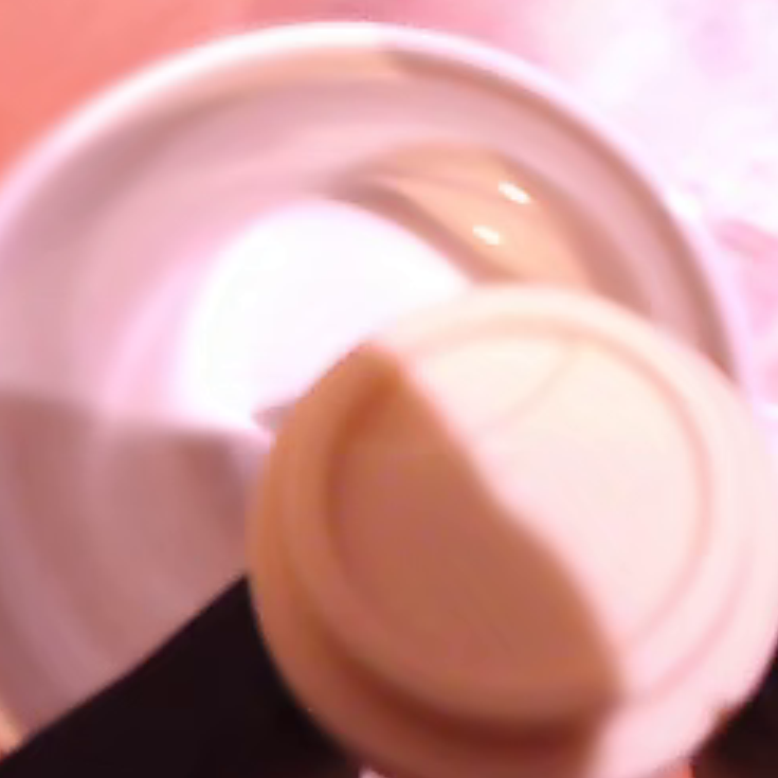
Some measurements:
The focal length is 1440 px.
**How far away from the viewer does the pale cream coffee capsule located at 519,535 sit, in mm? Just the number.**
82

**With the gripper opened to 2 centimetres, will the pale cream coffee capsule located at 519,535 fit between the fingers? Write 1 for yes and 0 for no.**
0

